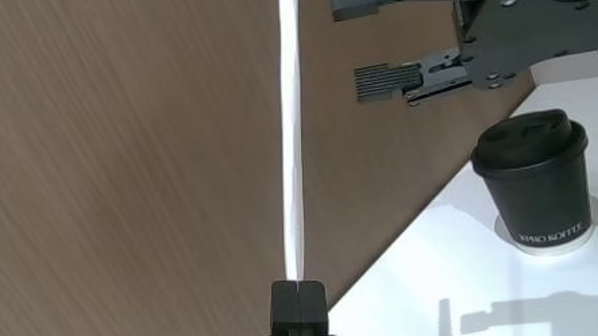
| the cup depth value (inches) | 16.2 |
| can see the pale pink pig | No. |
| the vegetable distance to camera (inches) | Not in frame. |
